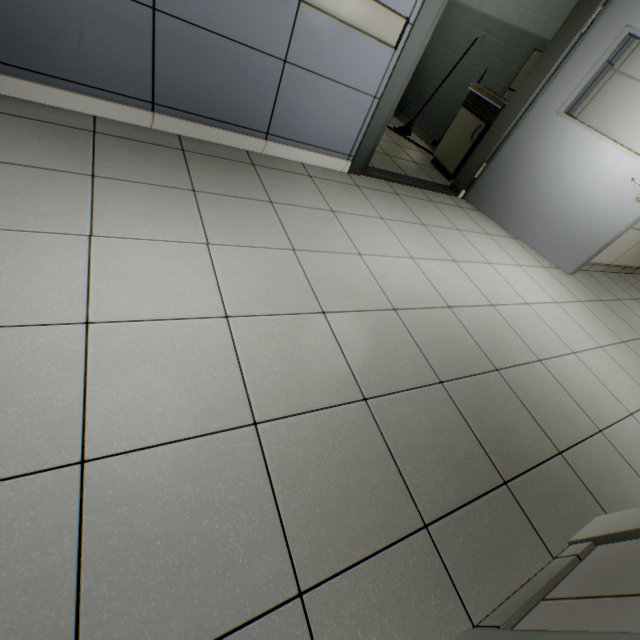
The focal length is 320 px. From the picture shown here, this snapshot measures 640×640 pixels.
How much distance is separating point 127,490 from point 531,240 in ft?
13.8

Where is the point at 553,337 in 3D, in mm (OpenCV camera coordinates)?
(1800, 135, 2467)

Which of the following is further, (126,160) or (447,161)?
(447,161)

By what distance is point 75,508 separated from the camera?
827 mm

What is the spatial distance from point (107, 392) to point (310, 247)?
4.45 ft

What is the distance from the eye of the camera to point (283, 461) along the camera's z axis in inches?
43.3

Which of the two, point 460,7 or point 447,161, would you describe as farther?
point 460,7

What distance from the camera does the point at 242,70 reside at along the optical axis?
219 centimetres

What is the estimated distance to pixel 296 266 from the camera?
184 cm

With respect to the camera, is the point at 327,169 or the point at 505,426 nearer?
the point at 505,426

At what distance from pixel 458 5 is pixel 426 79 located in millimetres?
906

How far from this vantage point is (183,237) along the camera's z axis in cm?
164

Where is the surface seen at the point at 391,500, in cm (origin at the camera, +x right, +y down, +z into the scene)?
(26, 65, 115)

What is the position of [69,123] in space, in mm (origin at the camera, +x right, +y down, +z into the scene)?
(-1498, -1175, 1913)

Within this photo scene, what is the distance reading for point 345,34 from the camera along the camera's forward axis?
2.24 m

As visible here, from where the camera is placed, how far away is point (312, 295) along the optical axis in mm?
1725

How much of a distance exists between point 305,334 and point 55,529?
3.40ft

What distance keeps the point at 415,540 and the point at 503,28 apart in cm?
581

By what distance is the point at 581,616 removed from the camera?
83 centimetres

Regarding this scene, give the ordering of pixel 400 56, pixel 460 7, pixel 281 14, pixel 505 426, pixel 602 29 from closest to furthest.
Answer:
1. pixel 505 426
2. pixel 281 14
3. pixel 400 56
4. pixel 602 29
5. pixel 460 7

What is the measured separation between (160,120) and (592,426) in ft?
11.2

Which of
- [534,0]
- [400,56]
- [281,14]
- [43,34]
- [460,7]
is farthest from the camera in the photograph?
[460,7]

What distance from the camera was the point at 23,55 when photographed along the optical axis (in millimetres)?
1777
